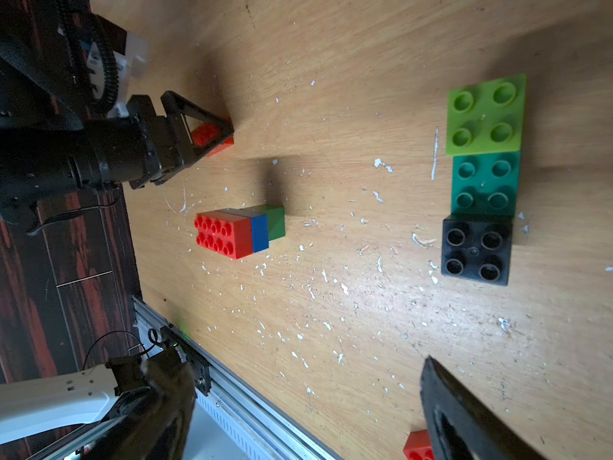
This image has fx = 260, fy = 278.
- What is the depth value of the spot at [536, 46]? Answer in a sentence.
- From the viewpoint of this photo, the spot at [536, 46] is 5 inches away.
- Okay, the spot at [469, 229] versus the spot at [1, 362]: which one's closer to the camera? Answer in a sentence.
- Comparing the spot at [469, 229] with the spot at [1, 362], the nearer to the camera is the spot at [469, 229].
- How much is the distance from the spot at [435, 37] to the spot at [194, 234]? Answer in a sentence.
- distance from the spot at [435, 37] to the spot at [194, 234] is roughly 16 inches
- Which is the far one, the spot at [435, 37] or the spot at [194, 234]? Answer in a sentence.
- Of the spot at [435, 37] and the spot at [194, 234], the more distant from the viewpoint is the spot at [194, 234].
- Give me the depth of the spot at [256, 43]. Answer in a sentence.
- The range from the camera to the spot at [256, 43] is 10 inches.
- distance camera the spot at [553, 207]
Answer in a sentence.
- Along the camera's viewing axis, the spot at [553, 207] is 6 inches out.
